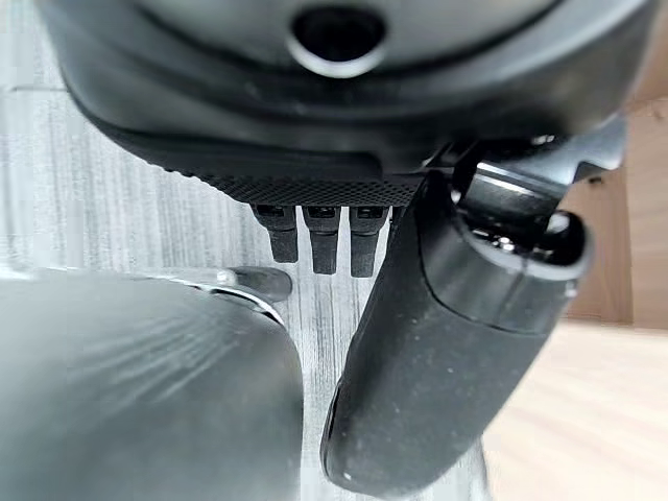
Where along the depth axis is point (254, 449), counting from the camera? Around 5.9cm.
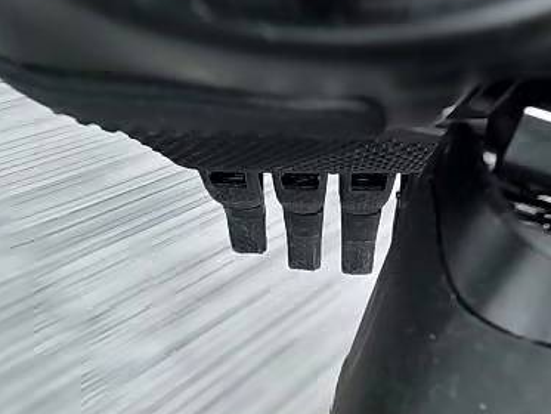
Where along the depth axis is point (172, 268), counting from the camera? Around 53.6cm.
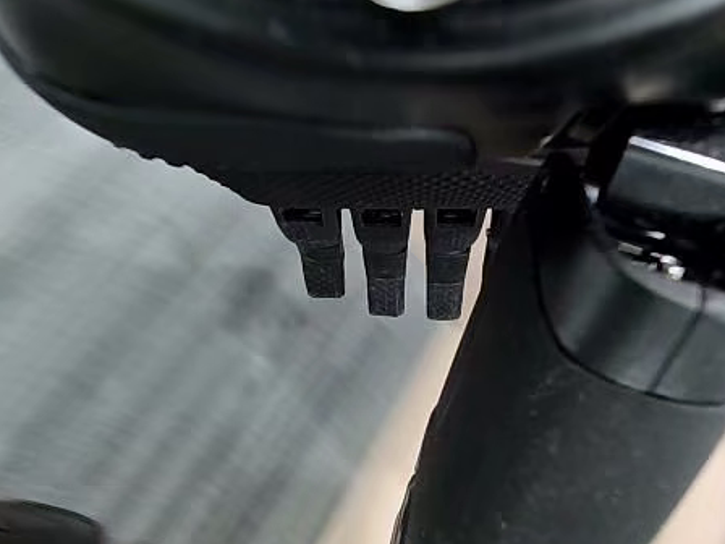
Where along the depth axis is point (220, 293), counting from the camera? Around 57.6cm.
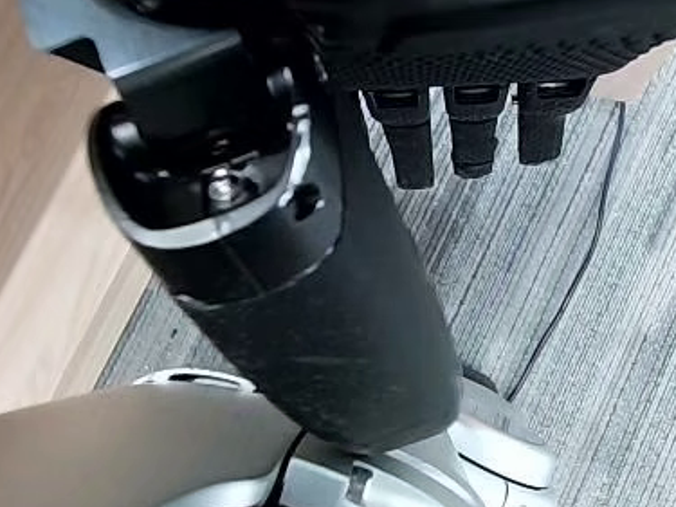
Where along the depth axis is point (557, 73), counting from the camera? Around 7.2cm.
